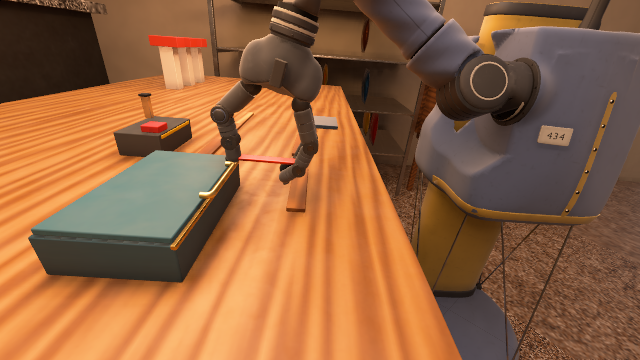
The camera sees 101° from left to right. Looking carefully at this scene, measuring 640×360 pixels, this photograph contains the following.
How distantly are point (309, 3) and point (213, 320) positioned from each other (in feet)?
1.131

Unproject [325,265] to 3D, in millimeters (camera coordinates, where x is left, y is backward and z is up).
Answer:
(-7, -316, -102)

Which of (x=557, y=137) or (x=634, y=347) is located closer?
(x=557, y=137)

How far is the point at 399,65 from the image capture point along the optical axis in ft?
8.447

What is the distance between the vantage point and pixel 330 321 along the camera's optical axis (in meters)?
0.252

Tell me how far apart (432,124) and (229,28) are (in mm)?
2315

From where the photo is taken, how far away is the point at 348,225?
39.1cm

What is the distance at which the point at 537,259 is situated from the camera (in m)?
1.752

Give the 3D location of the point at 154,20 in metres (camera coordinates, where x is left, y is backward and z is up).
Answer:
(1.516, -2.423, 1.461)

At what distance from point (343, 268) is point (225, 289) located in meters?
0.132

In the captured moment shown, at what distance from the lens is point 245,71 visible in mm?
340

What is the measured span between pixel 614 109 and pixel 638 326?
4.929 ft

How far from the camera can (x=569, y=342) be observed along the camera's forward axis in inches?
48.90

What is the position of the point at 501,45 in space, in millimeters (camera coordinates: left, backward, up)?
(-482, -703, 357)

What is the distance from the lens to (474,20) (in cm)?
239.9

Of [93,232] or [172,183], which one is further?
[172,183]

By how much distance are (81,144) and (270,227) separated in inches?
20.67

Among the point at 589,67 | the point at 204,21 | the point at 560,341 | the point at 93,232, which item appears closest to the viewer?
the point at 93,232

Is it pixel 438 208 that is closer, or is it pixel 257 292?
pixel 257 292

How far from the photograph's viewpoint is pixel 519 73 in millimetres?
587

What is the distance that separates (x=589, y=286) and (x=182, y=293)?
2.233 metres

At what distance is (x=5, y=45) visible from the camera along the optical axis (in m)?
1.078

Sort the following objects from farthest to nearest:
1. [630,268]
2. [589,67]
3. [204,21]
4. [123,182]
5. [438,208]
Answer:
[204,21] → [630,268] → [438,208] → [589,67] → [123,182]
